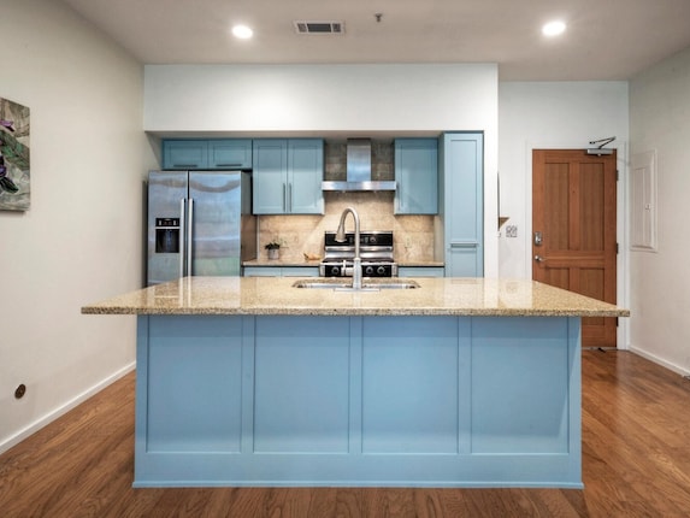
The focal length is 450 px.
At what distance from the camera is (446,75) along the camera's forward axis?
400cm

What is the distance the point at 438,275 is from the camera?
4.14 m

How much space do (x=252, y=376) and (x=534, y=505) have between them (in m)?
1.32

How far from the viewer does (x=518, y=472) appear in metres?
2.00

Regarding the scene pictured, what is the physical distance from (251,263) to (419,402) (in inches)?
101

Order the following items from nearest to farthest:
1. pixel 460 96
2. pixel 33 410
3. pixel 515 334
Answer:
1. pixel 515 334
2. pixel 33 410
3. pixel 460 96

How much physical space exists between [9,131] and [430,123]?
3048mm

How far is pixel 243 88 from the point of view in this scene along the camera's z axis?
4.09 metres

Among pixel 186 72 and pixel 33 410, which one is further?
pixel 186 72

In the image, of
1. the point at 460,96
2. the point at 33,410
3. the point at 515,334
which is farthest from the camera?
the point at 460,96

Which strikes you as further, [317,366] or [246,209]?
[246,209]

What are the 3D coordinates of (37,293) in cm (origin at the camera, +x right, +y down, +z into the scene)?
(-186, 21, 277)

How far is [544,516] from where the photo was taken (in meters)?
1.79

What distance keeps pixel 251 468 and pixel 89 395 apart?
1.90 metres

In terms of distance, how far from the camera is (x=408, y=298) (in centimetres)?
190

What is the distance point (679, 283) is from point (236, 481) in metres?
3.87

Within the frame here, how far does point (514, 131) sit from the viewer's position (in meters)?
4.53

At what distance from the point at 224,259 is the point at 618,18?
11.9ft

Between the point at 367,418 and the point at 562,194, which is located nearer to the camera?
the point at 367,418

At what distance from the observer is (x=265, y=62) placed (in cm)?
402

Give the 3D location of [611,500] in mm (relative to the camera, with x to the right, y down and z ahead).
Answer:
(1149, 1042, 1909)

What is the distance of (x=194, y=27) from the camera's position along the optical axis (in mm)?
3372

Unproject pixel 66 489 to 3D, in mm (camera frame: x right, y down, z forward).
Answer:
(-1260, 1046, 2070)
